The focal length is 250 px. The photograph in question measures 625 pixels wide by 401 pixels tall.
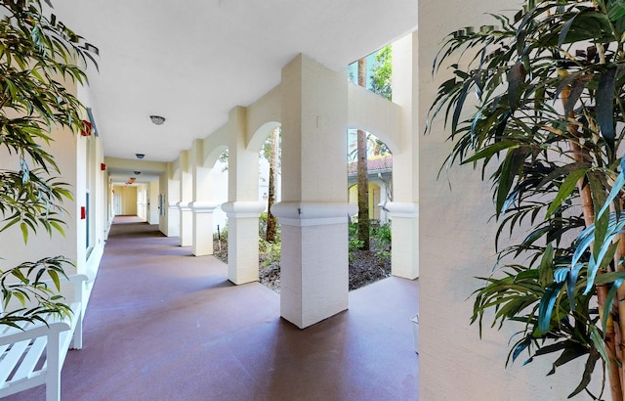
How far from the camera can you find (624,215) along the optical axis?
0.45 meters

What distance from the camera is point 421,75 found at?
1455 millimetres

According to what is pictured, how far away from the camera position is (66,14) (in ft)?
6.57

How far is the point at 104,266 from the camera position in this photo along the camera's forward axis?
5.09 m

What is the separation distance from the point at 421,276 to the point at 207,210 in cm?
563

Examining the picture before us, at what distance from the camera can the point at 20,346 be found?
5.23 feet

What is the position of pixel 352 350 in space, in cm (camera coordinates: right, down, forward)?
(35, 133, 224)

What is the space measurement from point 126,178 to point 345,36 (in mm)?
13621

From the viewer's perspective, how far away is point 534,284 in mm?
632

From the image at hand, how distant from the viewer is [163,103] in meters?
3.82

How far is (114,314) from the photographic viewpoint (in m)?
3.00

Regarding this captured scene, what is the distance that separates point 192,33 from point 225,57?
406 mm

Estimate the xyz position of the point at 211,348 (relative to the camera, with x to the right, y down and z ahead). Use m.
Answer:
(-0.92, 1.34, 2.28)

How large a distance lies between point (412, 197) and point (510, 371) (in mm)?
3462

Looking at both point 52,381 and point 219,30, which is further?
point 219,30

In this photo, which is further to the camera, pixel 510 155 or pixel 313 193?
pixel 313 193

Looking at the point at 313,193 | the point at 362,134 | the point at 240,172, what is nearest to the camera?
the point at 313,193

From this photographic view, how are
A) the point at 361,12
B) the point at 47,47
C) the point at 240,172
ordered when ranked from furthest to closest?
the point at 240,172
the point at 361,12
the point at 47,47

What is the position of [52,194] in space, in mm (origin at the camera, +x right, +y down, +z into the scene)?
(-1105, -27, 1068)

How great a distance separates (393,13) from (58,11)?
104 inches

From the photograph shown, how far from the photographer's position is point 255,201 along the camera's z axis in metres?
4.23

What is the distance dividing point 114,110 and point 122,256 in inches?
143

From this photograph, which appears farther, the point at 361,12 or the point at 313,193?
the point at 313,193
